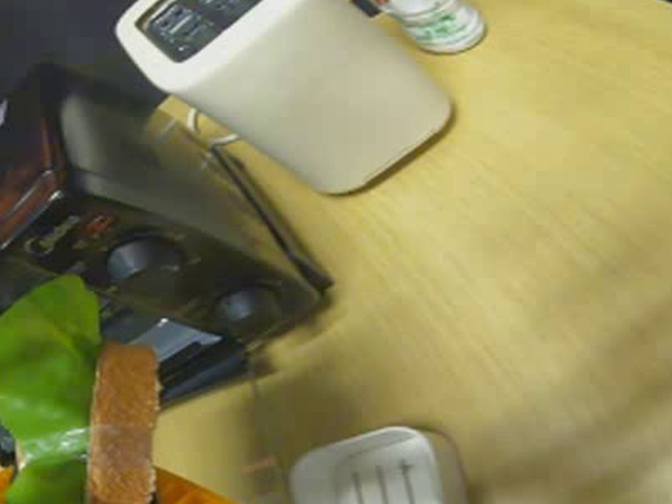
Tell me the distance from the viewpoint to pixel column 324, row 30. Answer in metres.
around 0.261 m

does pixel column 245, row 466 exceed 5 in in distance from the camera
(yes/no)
yes

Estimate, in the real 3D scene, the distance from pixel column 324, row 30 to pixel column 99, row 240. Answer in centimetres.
around 16.6 cm

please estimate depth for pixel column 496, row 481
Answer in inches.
around 8.6 in

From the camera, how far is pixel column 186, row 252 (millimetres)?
around 220 mm

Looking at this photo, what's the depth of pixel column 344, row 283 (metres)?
around 0.320 m

